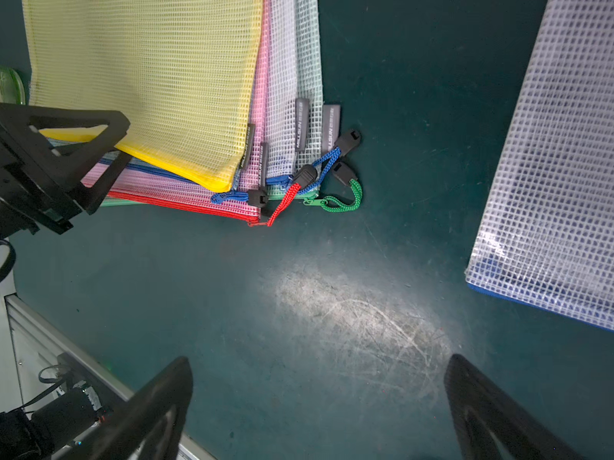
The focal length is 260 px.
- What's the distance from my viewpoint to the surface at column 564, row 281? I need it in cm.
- 14.5 cm
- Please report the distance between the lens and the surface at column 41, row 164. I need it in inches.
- 7.4 in
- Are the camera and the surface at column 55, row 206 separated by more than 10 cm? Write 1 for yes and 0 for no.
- 1
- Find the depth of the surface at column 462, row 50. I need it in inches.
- 6.0 in
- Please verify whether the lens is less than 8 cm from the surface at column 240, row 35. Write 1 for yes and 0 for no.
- 0
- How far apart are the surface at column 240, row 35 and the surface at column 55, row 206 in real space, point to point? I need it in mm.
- 194 mm
